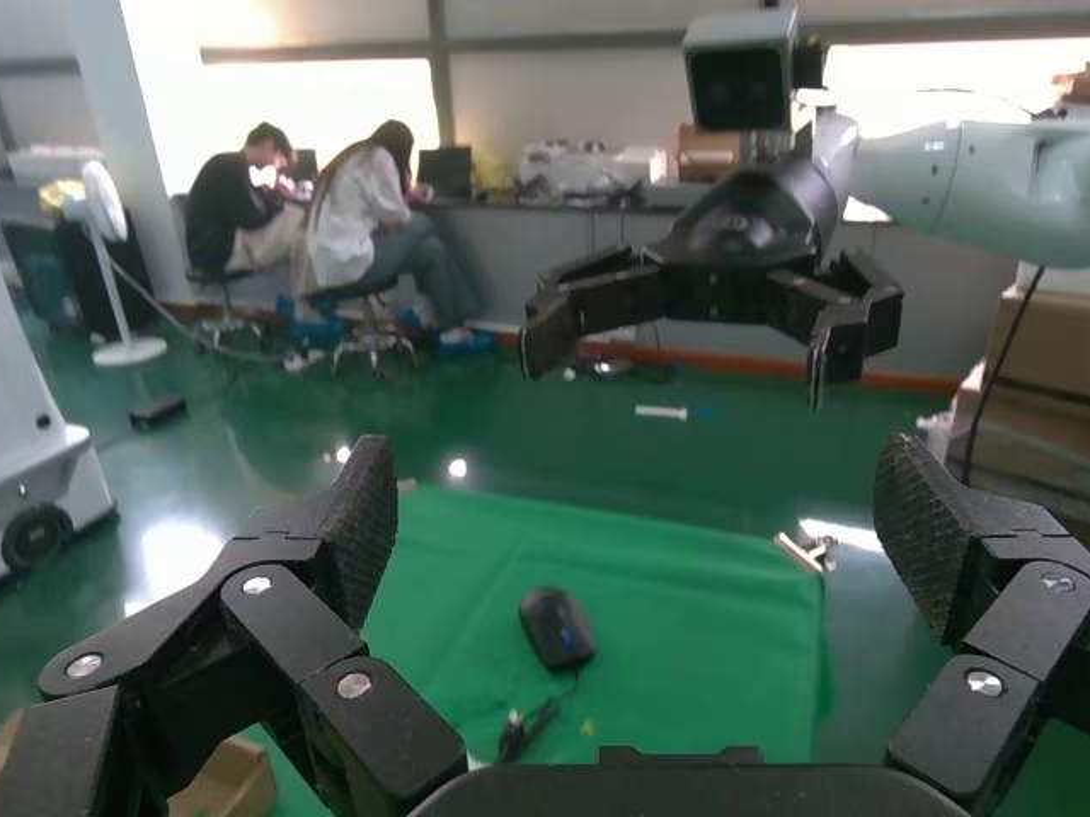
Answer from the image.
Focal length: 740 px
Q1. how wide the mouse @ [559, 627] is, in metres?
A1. Approximately 0.059 metres.

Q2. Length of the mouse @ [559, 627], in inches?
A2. around 3.5 inches

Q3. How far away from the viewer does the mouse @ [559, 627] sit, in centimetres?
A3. About 70.9 centimetres from the camera.

